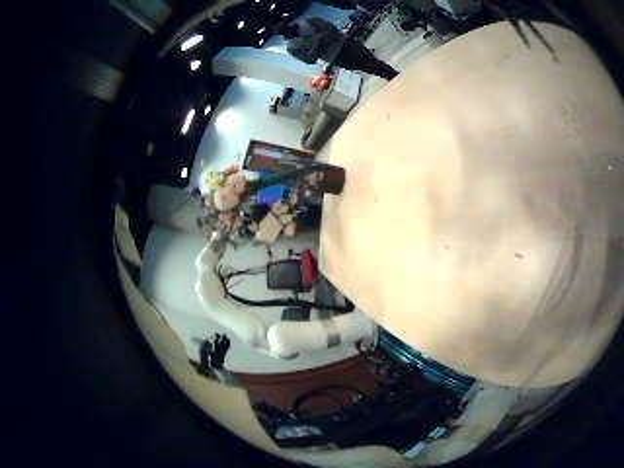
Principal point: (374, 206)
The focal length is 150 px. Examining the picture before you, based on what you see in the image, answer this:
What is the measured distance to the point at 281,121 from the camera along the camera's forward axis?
3.419m

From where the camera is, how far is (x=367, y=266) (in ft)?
1.258

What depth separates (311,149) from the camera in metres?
3.589

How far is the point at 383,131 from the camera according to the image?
15.90 inches

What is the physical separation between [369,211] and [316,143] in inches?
149.90

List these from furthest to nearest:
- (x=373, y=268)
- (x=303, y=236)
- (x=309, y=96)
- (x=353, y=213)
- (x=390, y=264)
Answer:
1. (x=309, y=96)
2. (x=303, y=236)
3. (x=353, y=213)
4. (x=373, y=268)
5. (x=390, y=264)

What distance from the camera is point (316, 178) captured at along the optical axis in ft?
1.695

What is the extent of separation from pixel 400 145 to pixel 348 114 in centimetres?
293.7

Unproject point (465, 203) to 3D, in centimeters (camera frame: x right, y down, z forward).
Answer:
(14.1, -0.4, 20.6)

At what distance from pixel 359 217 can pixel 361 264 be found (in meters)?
0.139

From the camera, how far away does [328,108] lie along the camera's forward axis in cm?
241.8

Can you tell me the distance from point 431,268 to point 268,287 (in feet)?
7.561

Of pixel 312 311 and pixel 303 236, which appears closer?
pixel 312 311

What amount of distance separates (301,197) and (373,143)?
1.163 metres

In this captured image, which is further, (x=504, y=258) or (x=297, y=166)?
(x=297, y=166)

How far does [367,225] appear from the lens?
1.335ft

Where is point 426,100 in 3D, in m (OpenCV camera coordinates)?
(0.119, -0.248, 0.284)

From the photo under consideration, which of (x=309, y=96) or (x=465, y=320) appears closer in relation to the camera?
(x=465, y=320)

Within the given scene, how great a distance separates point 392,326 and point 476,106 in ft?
1.594

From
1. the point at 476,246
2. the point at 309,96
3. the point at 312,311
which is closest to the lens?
the point at 476,246

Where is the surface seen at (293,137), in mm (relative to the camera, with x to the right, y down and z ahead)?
(-2355, -1984, 3633)

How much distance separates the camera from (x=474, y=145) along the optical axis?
198mm

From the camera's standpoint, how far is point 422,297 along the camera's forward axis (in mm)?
240
